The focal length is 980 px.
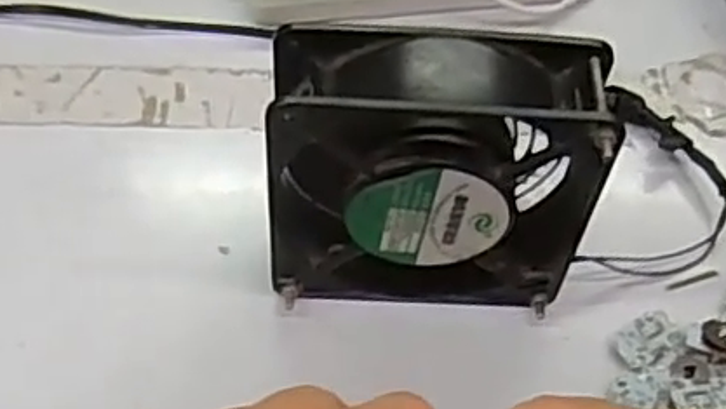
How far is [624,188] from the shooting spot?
47.2cm

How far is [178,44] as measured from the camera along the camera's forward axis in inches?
19.60

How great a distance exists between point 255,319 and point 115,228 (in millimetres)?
77

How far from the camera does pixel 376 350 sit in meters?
0.399

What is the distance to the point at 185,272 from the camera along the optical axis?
42.2cm

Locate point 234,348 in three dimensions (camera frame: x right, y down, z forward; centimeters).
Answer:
(-5.3, 6.0, 40.1)

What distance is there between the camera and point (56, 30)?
1.648 ft

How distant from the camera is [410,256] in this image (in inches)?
15.25

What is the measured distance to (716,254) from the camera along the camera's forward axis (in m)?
0.439

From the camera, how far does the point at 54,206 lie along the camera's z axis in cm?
43.5

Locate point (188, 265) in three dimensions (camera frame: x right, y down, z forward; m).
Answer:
(-0.075, 0.027, 0.423)

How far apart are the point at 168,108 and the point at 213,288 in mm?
103

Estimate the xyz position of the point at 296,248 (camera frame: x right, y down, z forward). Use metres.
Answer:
(-0.027, 0.018, 0.400)

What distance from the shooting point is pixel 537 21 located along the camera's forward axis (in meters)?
0.519

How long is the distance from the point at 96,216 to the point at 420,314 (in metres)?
0.149
